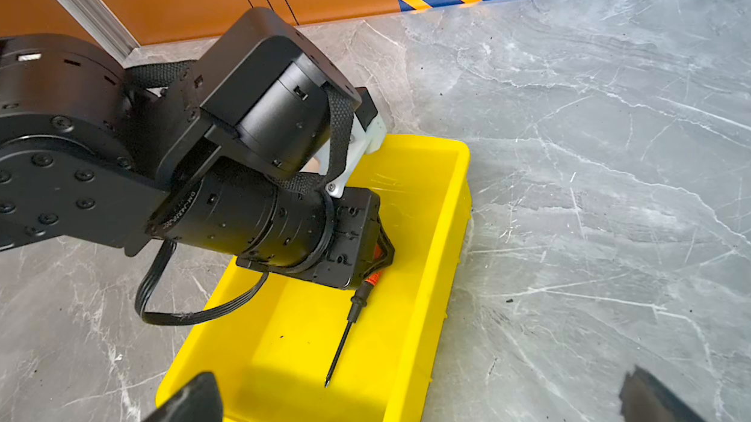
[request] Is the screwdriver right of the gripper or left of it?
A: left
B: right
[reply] A
